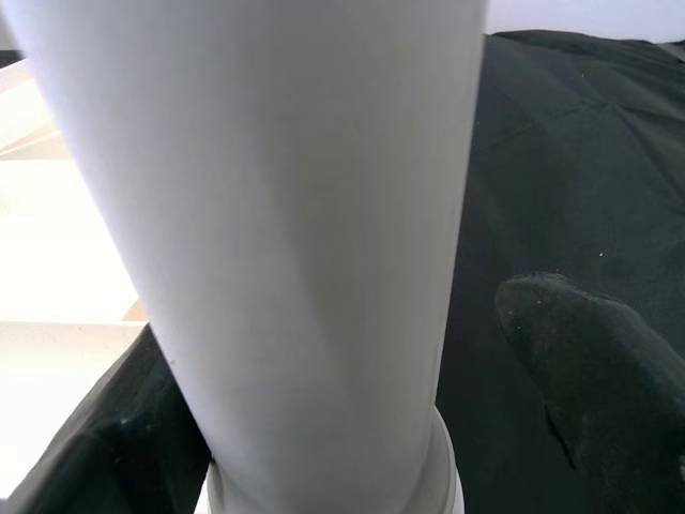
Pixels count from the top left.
Operator: What's the depth to point x=154, y=79, in millimeters?
Robot: 41 mm, roughly.
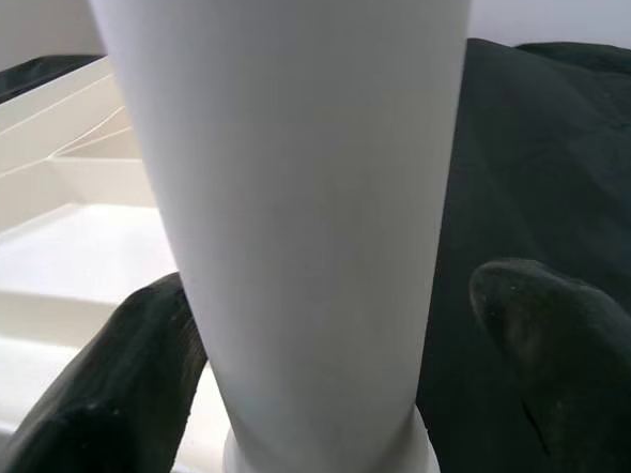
Operator: What's the depth to point x=231, y=347, in millimeters?
Robot: 65 mm, roughly.
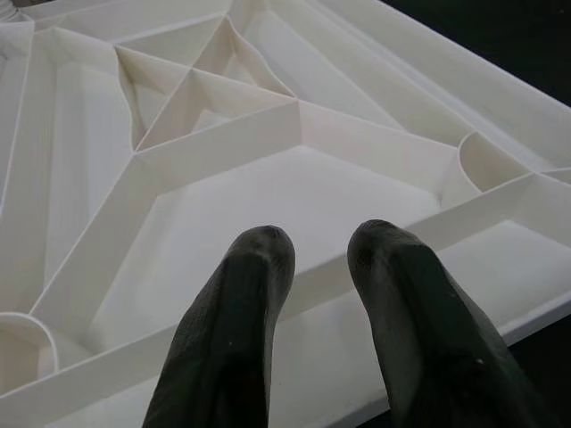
Operator: What's the depth to point x=144, y=99, in millimeters?
Robot: 239 mm, roughly.
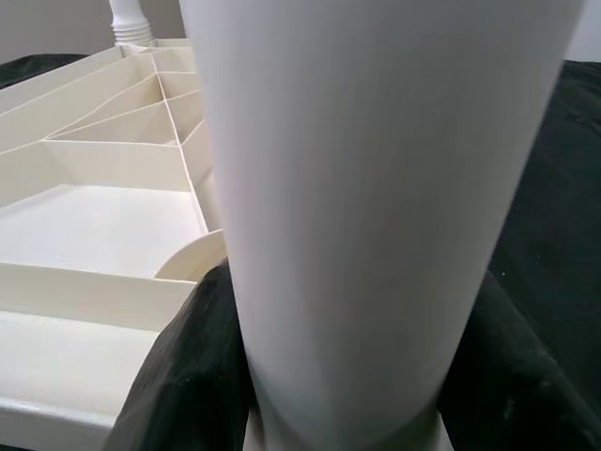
Operator: What's the depth to point x=563, y=239, in millimeters?
Robot: 202 mm, roughly.
